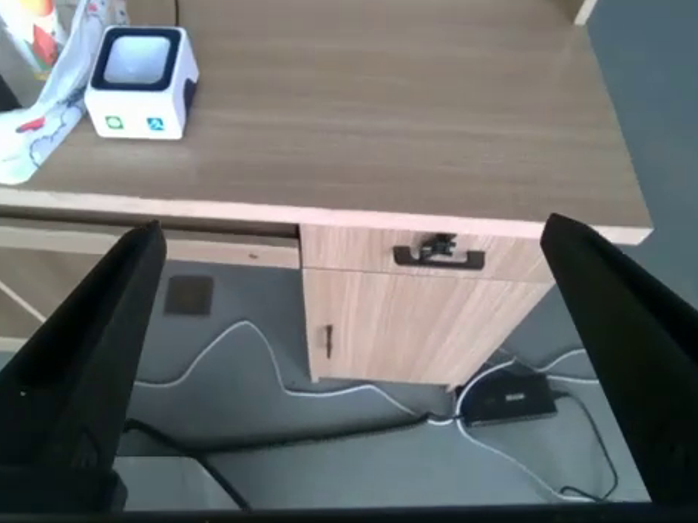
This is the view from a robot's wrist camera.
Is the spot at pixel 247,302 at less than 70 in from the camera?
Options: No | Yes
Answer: Yes
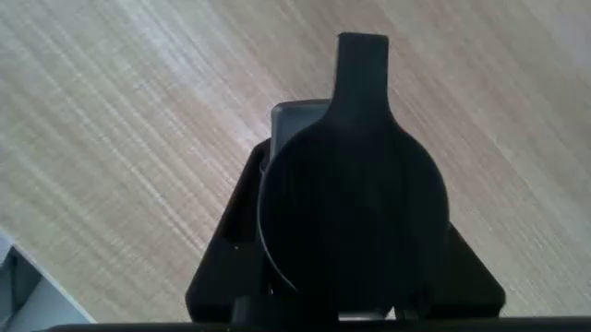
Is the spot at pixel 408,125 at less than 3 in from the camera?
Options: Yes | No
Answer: No
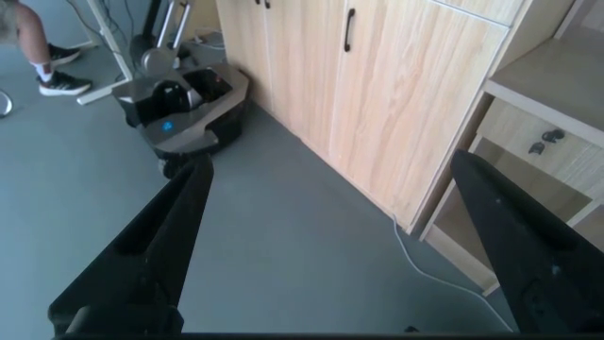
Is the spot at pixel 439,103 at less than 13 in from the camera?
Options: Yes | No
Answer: No
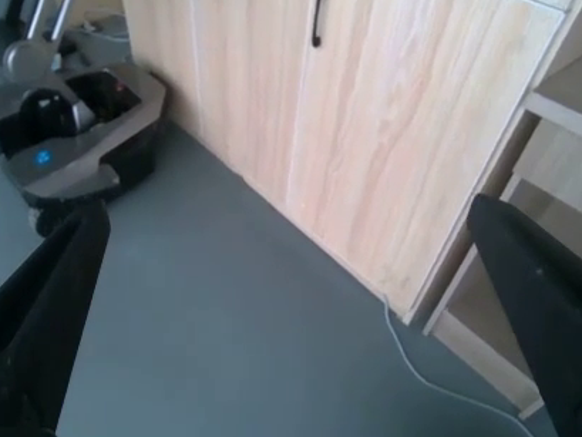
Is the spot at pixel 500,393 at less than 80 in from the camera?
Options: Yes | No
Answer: Yes
